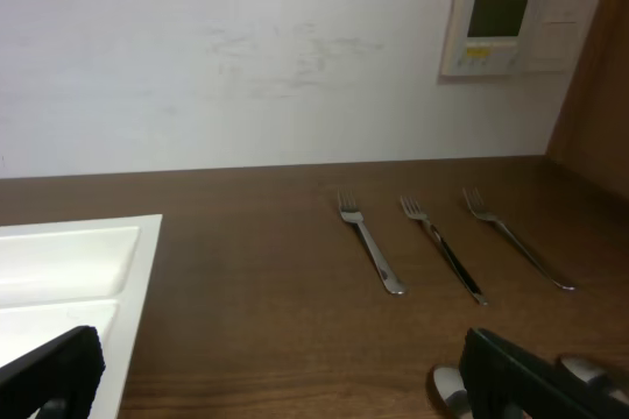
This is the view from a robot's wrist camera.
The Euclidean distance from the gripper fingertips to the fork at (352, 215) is 39.7 centimeters.
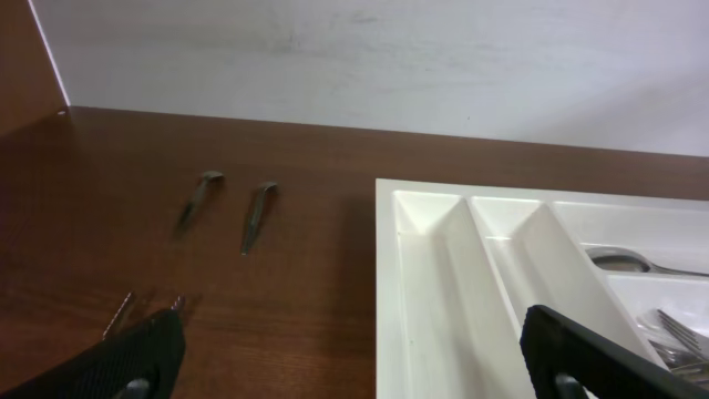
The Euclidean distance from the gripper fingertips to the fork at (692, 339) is 33.6 centimeters.
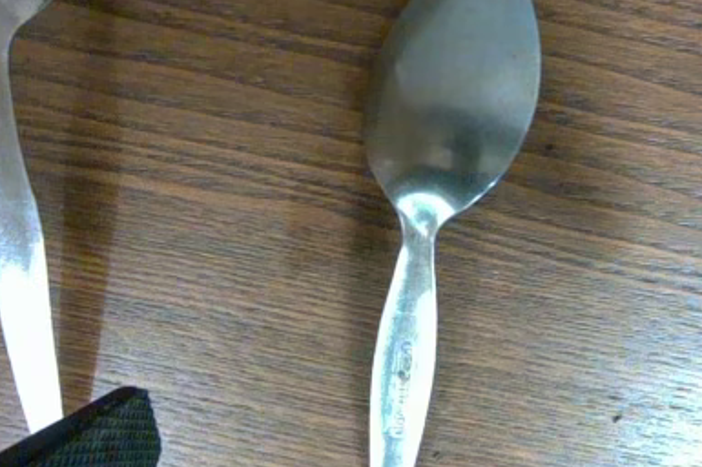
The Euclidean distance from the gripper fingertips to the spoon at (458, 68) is 5.8 centimeters.
